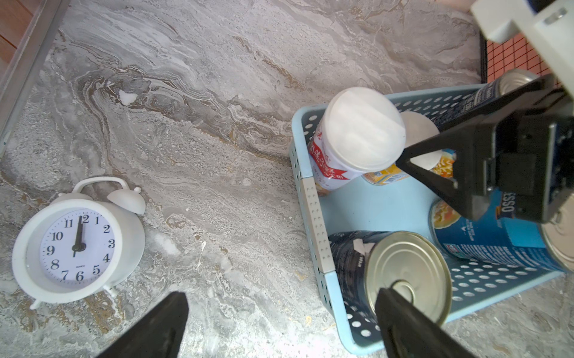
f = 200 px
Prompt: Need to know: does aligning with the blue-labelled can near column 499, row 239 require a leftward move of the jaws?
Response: no

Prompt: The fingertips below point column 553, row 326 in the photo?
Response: no

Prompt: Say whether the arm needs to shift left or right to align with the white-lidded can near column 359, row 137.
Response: right

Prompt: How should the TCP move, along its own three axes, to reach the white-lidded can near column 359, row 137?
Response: right by 0.06 m, then up by 0.05 m, then forward by 0.08 m

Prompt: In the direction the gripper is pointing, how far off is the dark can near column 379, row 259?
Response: around 0.05 m

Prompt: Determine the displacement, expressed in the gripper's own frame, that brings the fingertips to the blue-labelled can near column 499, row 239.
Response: right by 0.22 m, then down by 0.05 m, then forward by 0.10 m

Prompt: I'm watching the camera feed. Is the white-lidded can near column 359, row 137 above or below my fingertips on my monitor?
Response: above

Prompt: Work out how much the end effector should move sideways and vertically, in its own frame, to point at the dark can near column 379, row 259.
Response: right by 0.07 m, then down by 0.03 m

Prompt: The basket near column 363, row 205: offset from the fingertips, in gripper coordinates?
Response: right by 0.11 m, then down by 0.06 m, then forward by 0.16 m

